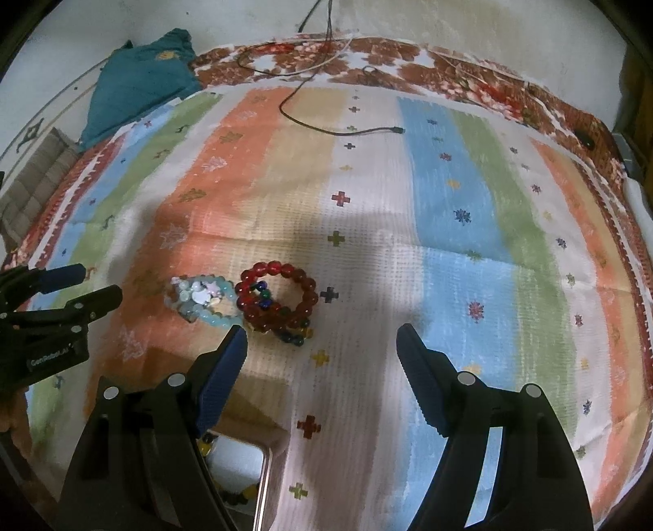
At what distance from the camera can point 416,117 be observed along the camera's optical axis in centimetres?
37.2

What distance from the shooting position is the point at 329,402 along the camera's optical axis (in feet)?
0.565

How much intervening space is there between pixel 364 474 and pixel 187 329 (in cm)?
19.4

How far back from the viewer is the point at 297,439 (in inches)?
6.23

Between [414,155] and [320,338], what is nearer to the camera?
[320,338]

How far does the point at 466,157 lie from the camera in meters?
0.317

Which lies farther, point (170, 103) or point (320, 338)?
point (170, 103)

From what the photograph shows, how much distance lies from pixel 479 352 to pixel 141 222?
1.330ft

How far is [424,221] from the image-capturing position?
0.252 m

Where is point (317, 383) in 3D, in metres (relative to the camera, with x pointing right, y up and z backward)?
(-0.007, -0.091, -0.181)

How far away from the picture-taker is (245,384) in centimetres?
18.1

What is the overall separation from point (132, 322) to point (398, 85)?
648 mm

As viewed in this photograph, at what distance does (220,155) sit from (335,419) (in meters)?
0.358

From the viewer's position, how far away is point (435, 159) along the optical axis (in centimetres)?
30.7

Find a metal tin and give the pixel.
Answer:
(261, 481)

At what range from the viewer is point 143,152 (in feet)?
1.157

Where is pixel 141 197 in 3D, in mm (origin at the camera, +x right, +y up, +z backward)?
(-265, 100, -280)

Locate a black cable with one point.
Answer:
[325,130]

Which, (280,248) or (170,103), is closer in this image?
(280,248)
